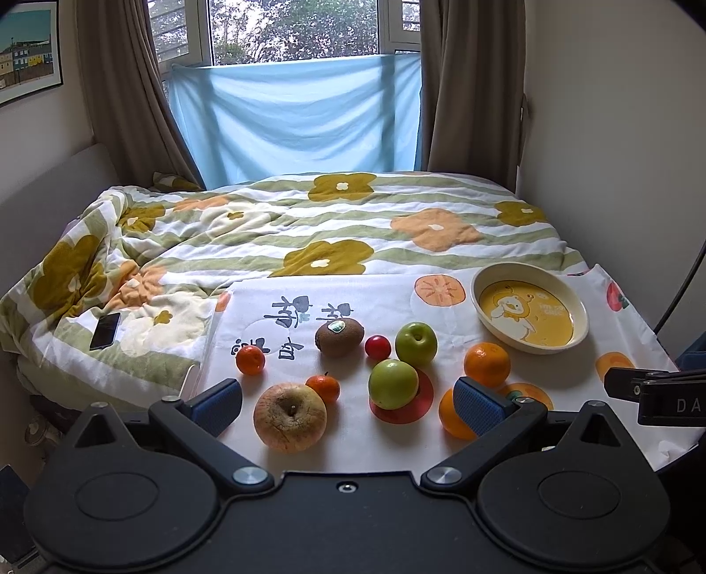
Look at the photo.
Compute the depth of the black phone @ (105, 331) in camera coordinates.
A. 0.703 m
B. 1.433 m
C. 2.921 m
A. 0.703 m
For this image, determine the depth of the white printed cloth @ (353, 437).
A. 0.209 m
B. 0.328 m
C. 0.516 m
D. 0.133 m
B. 0.328 m
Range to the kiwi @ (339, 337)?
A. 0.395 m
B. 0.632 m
A. 0.395 m
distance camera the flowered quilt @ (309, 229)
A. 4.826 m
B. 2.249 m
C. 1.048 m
C. 1.048 m
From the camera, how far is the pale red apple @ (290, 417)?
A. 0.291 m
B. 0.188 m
A. 0.291 m
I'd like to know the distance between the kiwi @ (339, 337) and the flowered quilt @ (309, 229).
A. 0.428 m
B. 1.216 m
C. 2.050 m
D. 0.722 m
D. 0.722 m
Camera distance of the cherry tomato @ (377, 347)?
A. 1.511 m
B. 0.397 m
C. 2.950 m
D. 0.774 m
B. 0.397 m
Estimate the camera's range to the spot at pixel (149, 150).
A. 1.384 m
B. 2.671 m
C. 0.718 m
A. 1.384 m
